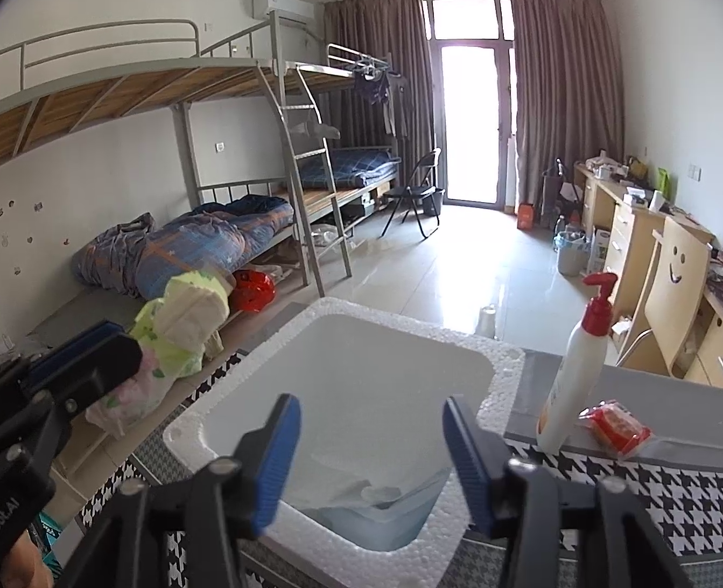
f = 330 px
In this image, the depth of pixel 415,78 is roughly 9.8 feet.
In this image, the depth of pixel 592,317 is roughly 0.7 feet.
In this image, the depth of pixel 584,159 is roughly 8.6 feet.
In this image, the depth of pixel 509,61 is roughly 8.6 feet.
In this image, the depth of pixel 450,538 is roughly 0.3 feet.
